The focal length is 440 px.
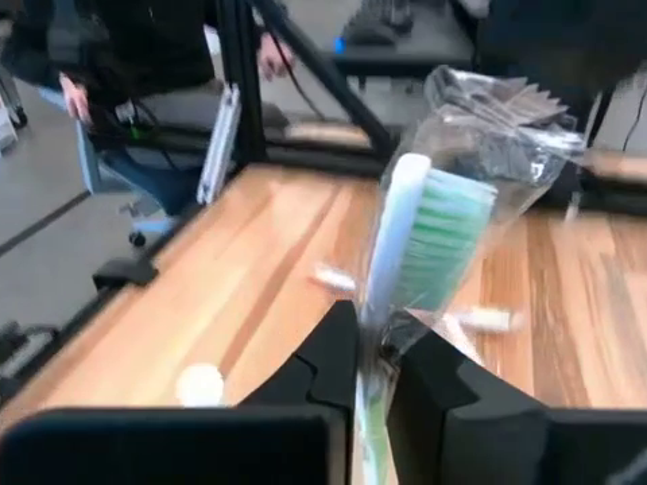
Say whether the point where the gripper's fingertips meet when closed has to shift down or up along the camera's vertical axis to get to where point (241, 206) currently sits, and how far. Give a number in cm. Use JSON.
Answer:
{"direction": "up", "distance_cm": 6.2}

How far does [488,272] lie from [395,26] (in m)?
0.72

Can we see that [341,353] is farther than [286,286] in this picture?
No

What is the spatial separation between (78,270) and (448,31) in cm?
158.1

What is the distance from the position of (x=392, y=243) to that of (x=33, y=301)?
6.119ft

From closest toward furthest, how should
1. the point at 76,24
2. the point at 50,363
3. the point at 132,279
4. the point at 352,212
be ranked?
the point at 50,363
the point at 132,279
the point at 352,212
the point at 76,24

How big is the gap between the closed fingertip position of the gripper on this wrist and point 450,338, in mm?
266

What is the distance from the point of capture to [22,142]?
9.018 feet

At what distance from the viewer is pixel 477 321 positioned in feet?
1.20

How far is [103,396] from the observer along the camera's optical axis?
320mm

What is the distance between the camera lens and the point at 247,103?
568 mm

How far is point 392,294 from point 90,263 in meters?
1.94

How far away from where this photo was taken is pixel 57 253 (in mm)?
1822

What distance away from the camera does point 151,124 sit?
685 mm

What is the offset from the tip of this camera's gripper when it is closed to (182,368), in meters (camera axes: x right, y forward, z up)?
(-0.120, 0.230, -0.079)

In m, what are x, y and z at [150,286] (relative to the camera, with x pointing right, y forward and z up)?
(-0.164, 0.416, -0.042)

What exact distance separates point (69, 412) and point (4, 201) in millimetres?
2659

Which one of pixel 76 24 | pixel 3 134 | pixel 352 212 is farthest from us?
pixel 3 134

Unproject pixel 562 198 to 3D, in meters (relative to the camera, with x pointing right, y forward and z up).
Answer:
(0.276, 0.501, 0.050)

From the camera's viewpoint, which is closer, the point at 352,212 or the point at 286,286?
the point at 286,286

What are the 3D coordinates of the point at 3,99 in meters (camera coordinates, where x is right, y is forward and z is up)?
(-1.914, 2.609, 0.859)

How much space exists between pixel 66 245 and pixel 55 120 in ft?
5.38

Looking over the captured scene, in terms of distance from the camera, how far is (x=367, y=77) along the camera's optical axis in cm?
87.7

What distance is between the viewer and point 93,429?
0.04 m

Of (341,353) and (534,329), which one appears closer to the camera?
(341,353)

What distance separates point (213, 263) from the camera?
0.44m

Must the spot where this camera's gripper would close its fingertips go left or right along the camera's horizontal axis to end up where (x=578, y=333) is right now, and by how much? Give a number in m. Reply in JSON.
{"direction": "right", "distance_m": 0.201}
